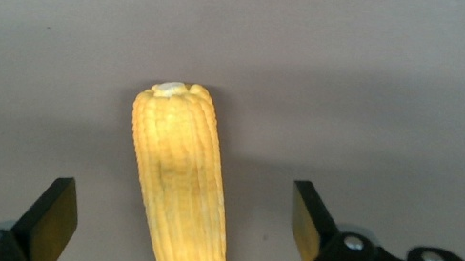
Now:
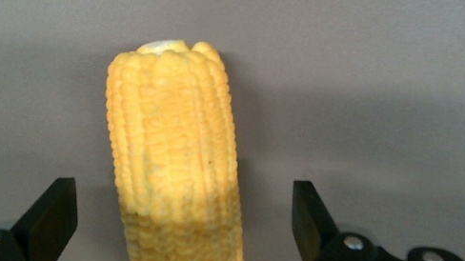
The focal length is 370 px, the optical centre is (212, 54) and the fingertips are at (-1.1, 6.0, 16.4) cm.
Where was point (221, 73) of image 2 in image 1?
[209, 107]
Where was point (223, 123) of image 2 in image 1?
[211, 141]
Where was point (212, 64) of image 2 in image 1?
[203, 102]
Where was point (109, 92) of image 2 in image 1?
[134, 121]
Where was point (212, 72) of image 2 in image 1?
[203, 108]
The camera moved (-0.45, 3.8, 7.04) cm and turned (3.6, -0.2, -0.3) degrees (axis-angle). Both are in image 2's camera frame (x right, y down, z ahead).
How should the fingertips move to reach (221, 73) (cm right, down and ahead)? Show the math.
In image 1: (209, 107)
Lens distortion: small
Without the rotation = (209, 107) rotated by (-3.6, 0.2, 0.3) degrees = (210, 131)
Disparity in y = 131 - 73 = 58 px
Pixels from centre = 131 - 54 = 77 px
Depth = (focal length · move down - pixels from centre · move ahead) / disparity = (370 · 3.8 - 77 · 7.04) / 58 = (1406 - 542.08) / 58 = 863.92 / 58 = 14.9 cm
Right of the camera = (x - centre x) · depth / focal length = (221 - 212) · 14.9 / 370 = 0.4 cm
Down from the camera = (y - centre y) · depth / focal length = (73 - 54) · 14.9 / 370 = 0.8 cm
Offset = (right, down, depth) - fingertips = (0.4, 0.8, 14.9) - (-1.1, 6.0, 16.4) = (1.5, -5.2, -1.5) cm
Between the fingers? no
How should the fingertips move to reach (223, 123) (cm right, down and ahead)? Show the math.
In image 1: (211, 141)
Lens distortion: small
Without the rotation = (211, 141) rotated by (-3.6, 0.2, 0.3) degrees = (212, 166)
Disparity in y = 166 - 123 = 43 px
Pixels from centre = 166 - 54 = 112 px
Depth = (focal length · move down - pixels from centre · move ahead) / disparity = (370 · 3.8 - 112 · 7.04) / 43 = (1406 - 788.48) / 43 = 617.52 / 43 = 14.4 cm
Right of the camera = (x - centre x) · depth / focal length = (223 - 212) · 14.4 / 370 = 0.4 cm
Down from the camera = (y - centre y) · depth / focal length = (123 - 54) · 14.4 / 370 = 2.7 cm
Offset = (right, down, depth) - fingertips = (0.4, 2.7, 14.4) - (-1.1, 6.0, 16.4) = (1.5, -3.3, -2.0) cm
Between the fingers? no
